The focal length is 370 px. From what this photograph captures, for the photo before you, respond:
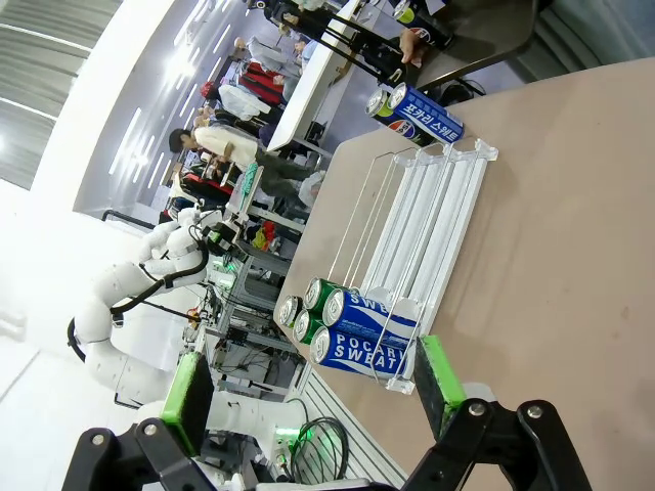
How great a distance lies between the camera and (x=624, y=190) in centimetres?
29.8

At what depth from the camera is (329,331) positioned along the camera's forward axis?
1.540 feet

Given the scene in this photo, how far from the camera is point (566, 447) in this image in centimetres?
8.2

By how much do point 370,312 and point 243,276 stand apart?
7.061 ft

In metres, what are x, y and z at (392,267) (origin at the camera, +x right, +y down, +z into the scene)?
(0.111, 0.024, 0.639)

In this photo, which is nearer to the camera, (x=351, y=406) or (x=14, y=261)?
(x=351, y=406)

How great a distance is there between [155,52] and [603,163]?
4873 mm

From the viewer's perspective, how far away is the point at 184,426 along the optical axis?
4.30 inches

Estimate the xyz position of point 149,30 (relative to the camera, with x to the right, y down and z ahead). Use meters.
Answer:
(-2.090, -2.620, 3.453)

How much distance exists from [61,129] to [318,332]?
13.732 ft

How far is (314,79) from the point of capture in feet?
6.532

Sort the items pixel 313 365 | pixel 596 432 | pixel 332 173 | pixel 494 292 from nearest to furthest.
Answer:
pixel 596 432
pixel 494 292
pixel 313 365
pixel 332 173

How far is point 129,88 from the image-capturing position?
11.925 ft

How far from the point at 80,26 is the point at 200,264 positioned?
4126 mm

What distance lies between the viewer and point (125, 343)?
7.974 feet

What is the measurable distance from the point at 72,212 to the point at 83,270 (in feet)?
2.089

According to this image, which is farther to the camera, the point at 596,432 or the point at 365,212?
the point at 365,212

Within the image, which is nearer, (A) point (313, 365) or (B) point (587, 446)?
(B) point (587, 446)

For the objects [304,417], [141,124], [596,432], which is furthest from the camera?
[141,124]

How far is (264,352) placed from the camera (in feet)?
10.996

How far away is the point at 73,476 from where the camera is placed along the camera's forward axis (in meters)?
0.075

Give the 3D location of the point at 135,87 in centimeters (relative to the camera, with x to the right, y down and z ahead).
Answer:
(-231.2, -199.6, 374.2)

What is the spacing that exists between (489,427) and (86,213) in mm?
4661
